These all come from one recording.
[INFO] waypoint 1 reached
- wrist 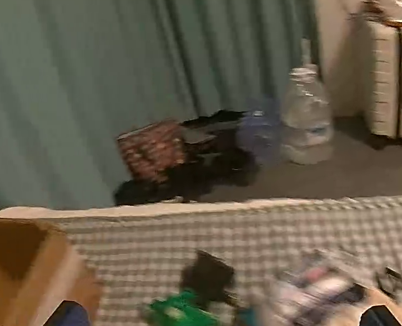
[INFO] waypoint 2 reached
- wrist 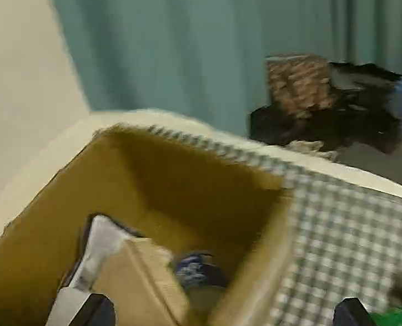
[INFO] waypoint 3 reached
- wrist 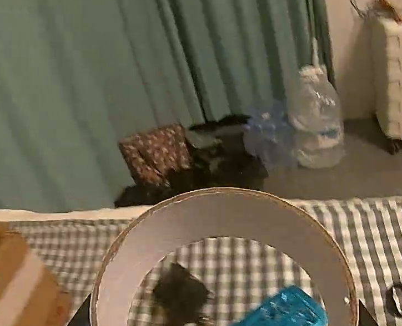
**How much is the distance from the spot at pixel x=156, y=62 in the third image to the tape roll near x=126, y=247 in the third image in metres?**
1.84 m

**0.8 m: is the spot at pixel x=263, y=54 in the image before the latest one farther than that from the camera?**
yes

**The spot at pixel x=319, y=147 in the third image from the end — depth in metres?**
1.53 m

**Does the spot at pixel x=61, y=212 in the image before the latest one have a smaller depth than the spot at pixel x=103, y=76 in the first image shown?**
yes

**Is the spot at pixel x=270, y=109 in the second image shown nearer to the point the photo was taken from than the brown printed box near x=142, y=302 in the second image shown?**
no

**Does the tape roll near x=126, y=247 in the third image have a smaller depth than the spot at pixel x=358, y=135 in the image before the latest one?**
yes

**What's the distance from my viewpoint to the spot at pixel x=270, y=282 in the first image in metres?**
0.41 m

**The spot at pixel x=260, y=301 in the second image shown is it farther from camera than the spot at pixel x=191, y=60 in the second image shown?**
no

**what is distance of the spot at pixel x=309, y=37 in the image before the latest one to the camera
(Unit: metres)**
1.64 m

